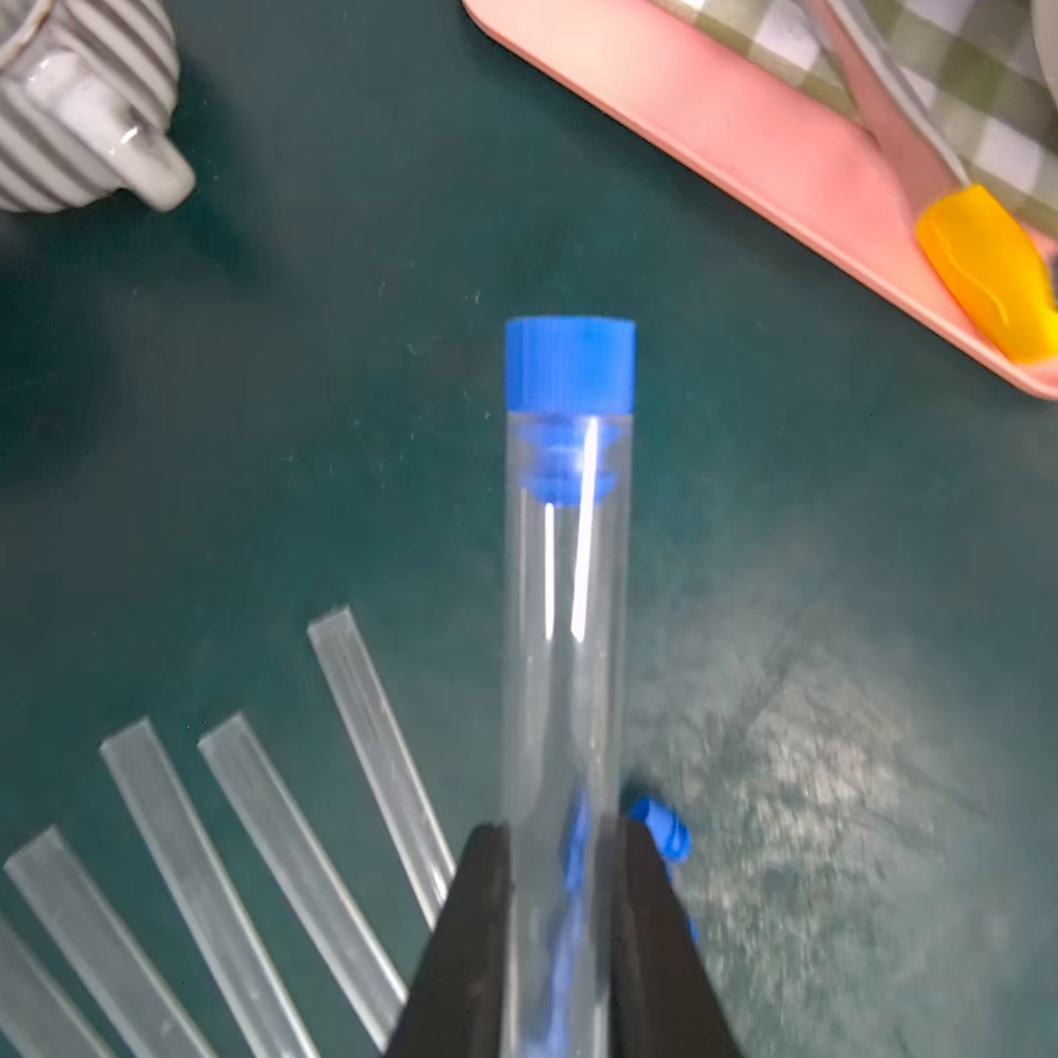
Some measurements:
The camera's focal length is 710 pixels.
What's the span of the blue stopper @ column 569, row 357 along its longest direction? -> 1.5 centimetres.
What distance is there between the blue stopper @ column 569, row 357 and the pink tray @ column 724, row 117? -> 23.8 centimetres.
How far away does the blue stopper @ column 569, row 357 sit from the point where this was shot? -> 7.8 centimetres.
